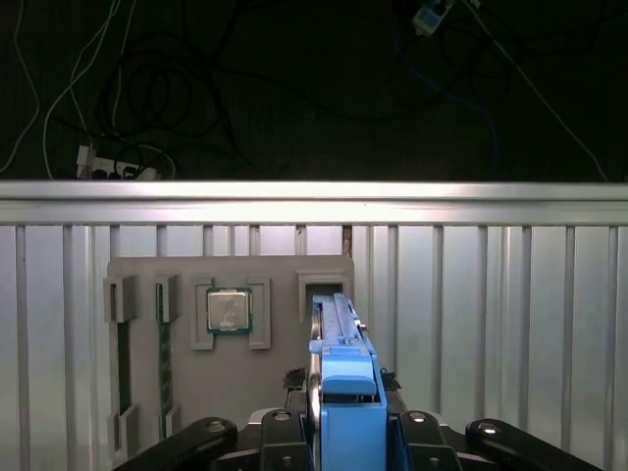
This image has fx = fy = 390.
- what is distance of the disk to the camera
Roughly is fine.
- 161 millimetres
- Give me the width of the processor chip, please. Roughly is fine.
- 36 millimetres
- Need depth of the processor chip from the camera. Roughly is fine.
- 312 millimetres
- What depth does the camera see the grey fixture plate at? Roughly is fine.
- 325 millimetres
